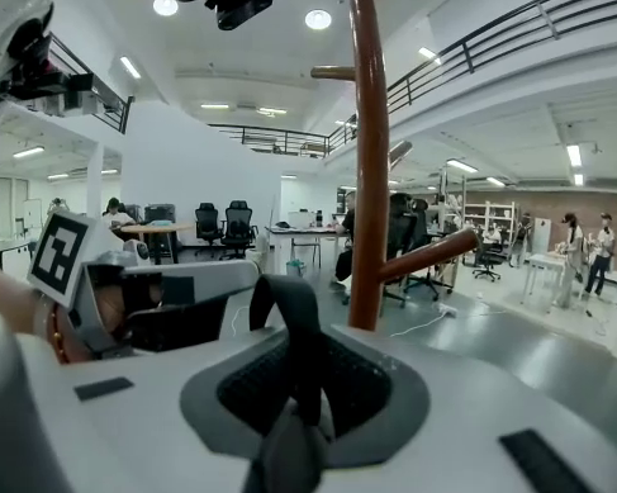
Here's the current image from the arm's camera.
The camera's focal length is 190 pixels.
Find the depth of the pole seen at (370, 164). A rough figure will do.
0.16 m
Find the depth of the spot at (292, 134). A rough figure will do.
5.51 m
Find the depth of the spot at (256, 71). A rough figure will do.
3.84 m
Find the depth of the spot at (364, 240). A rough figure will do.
0.18 m
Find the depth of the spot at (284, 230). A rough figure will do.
2.26 m
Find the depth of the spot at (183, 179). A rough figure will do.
3.67 m
